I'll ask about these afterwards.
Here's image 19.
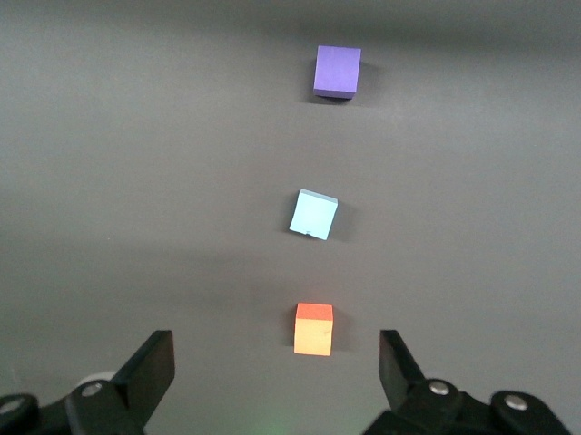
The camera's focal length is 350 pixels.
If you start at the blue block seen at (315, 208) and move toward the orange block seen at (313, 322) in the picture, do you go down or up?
down
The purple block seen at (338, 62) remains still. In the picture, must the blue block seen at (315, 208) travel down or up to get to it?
up
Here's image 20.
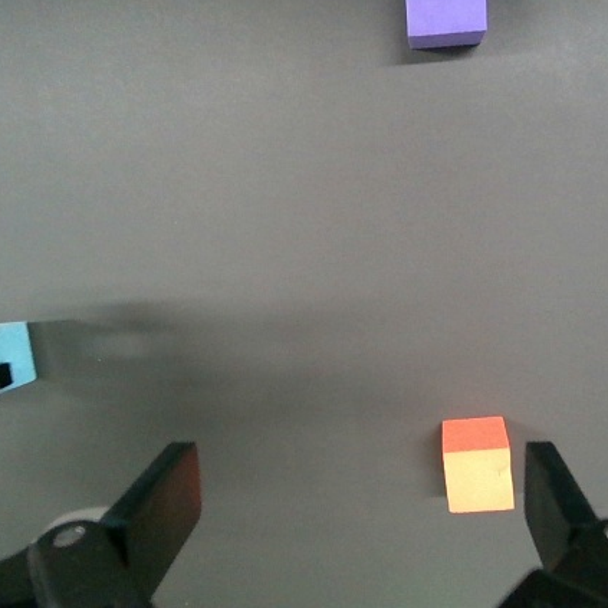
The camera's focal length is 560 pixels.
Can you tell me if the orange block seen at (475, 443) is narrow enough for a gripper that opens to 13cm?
yes
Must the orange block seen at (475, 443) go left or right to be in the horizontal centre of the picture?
left
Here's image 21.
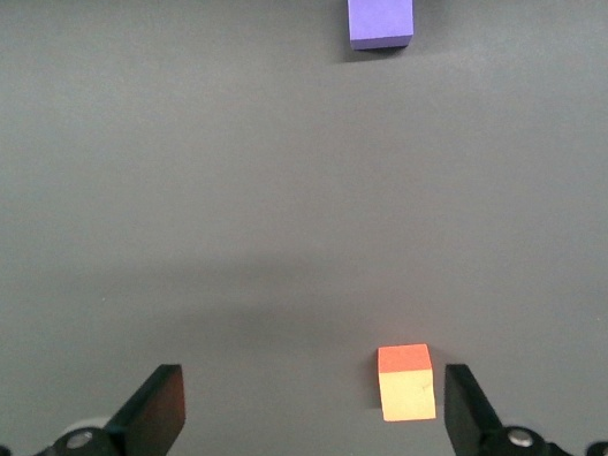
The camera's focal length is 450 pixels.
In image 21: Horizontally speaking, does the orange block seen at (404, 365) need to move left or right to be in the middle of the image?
left
